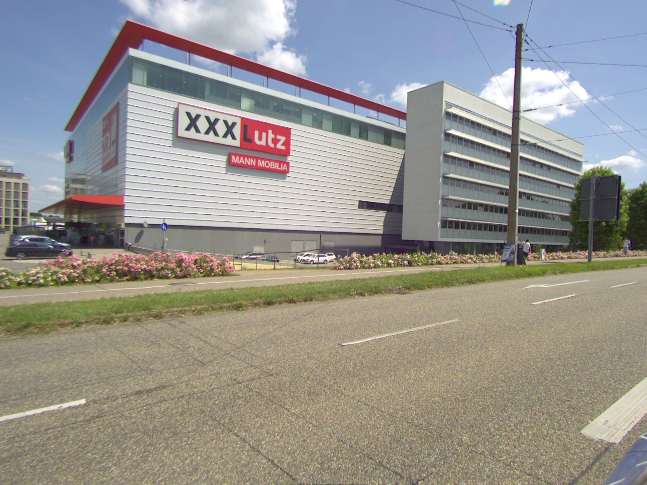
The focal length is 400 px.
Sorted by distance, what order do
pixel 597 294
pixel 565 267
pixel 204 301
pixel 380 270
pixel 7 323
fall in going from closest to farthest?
pixel 7 323 → pixel 204 301 → pixel 597 294 → pixel 380 270 → pixel 565 267

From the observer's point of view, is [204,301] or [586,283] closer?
[204,301]

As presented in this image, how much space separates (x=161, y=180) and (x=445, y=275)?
48.1m

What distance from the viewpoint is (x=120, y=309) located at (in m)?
7.34

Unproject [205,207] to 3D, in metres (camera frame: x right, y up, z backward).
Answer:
(-16.80, 4.81, -57.43)

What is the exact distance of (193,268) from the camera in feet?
44.0

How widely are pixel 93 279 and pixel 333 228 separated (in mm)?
61001

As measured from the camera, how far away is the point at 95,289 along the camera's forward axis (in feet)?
32.9

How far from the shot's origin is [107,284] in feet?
36.5

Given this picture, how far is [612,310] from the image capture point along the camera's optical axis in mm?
8458

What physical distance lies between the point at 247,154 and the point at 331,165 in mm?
16532

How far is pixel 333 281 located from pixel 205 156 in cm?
5013

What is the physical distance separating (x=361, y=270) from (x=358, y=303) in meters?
7.00

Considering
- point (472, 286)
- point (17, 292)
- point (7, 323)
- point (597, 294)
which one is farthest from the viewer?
point (472, 286)

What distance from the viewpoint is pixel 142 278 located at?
12189mm

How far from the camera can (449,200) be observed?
64.9 meters

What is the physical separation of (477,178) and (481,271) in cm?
5605

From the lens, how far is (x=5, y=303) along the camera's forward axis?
7.85 metres

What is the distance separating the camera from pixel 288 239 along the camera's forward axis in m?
66.5

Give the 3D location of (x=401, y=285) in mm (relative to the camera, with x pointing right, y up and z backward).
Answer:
(2328, -1242, -11900)

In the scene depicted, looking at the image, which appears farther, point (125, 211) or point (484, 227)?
point (484, 227)

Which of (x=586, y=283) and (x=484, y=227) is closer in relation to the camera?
(x=586, y=283)

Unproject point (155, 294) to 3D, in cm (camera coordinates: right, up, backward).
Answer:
(-363, -108, -878)
